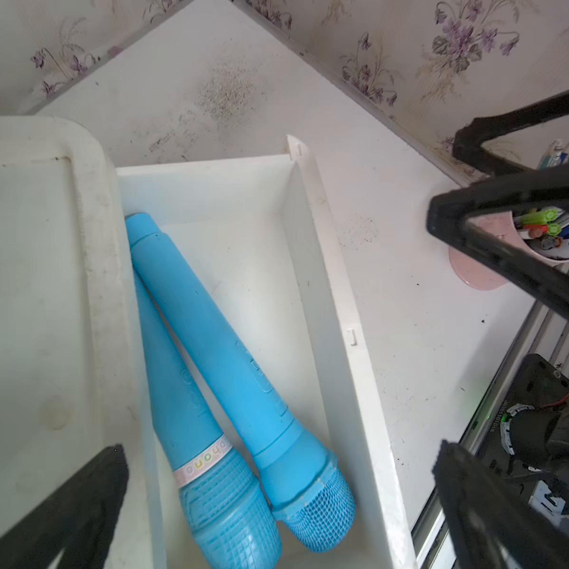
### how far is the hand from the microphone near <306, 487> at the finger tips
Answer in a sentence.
Distance from the claw tips to the microphone near <306, 487> is estimated at 10.6 centimetres.

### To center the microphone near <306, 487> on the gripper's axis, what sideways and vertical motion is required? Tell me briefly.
It's 1.3 centimetres right and 9.3 centimetres down.

